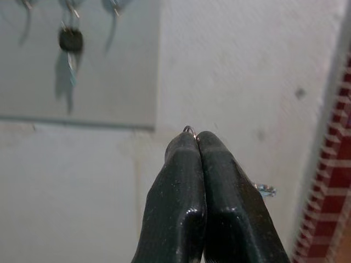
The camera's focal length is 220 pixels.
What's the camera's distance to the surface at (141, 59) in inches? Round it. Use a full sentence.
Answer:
In camera coordinates, the surface at (141, 59) has a depth of 13 inches.
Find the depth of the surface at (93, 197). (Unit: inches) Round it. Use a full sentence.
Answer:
From the lens, the surface at (93, 197) is about 17 inches away.
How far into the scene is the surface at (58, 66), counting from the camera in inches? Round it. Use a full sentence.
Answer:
The surface at (58, 66) appears at a camera distance of 13 inches.
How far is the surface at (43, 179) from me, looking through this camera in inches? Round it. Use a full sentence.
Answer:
From the viewpoint of this photo, the surface at (43, 179) is 16 inches away.
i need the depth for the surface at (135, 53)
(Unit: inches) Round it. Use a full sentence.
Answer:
The depth of the surface at (135, 53) is 13 inches.
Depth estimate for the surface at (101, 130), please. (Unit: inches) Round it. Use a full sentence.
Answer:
The distance between the camera and the surface at (101, 130) comes out to 15 inches.
